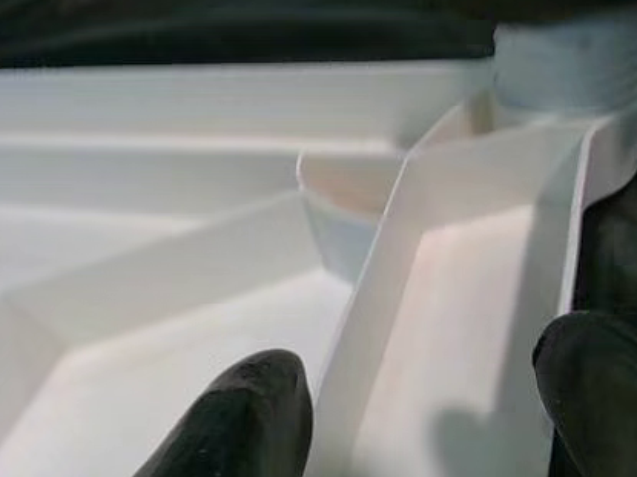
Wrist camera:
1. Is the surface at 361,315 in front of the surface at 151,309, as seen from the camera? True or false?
True
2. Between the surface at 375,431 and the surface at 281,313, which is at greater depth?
The surface at 281,313
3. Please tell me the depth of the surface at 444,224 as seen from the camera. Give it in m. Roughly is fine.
Around 0.21 meters
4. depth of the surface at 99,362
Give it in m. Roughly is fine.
Around 0.22 meters
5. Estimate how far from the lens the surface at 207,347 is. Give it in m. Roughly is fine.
Around 0.21 meters
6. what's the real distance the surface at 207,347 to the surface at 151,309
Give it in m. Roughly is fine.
Around 0.03 meters
